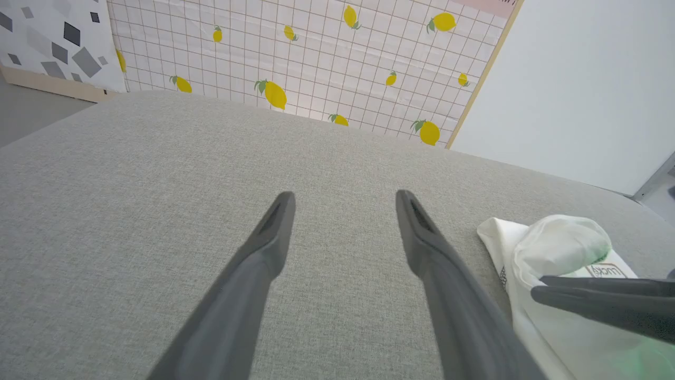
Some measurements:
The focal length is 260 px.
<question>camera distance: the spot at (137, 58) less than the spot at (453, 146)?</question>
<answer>yes</answer>
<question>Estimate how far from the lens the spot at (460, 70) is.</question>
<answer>85.0cm</answer>
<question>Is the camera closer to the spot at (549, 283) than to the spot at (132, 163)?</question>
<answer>yes</answer>
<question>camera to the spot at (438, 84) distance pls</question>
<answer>87.8cm</answer>
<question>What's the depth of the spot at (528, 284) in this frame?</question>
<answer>19.4cm</answer>
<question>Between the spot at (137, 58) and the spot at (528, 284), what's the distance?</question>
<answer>122.6cm</answer>
